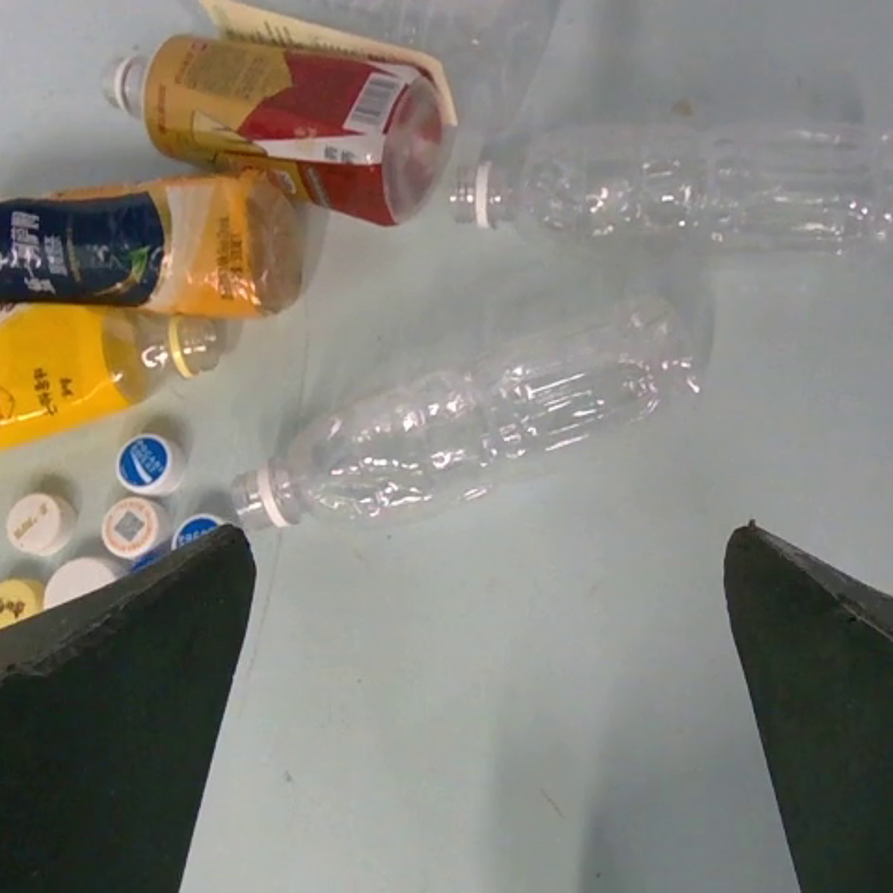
- If crop_x is updated from the yellow cap at [8, 594]'s center x to the orange-yellow bottle at [183, 242]'s center x, does the crop move toward the right or left?
- Right
- Would shifting the orange-yellow bottle at [183, 242] a little to the right in the picture bring it closer to the yellow cap at [8, 594] there?
- No
- Sorting the yellow cap at [8, 594] and the orange-yellow bottle at [183, 242] by pixel row counted from the top, largest first, which ends up first in the list: the orange-yellow bottle at [183, 242] or the yellow cap at [8, 594]?
- The yellow cap
